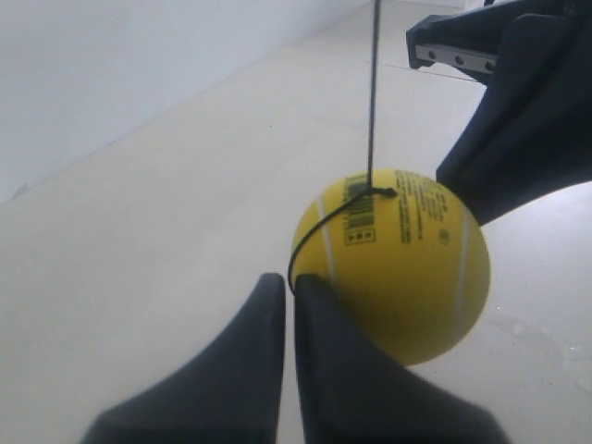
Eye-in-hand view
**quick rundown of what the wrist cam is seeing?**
A yellow ball with a printed barcode hangs from a thin dark cord. Black gripper parts show at the right and along the bottom, with a plain pale surface behind.

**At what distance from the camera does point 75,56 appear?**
58.0 centimetres

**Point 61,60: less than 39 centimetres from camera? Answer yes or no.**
No

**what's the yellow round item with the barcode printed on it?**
A ball, looks like a tennis ball

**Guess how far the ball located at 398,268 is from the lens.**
12.0 centimetres

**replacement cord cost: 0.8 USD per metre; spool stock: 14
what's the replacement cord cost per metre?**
0.8 USD per metre

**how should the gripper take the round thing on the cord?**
Close gently around its sides and keep the fingers clear of the cord.

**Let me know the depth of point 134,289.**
43.8 centimetres

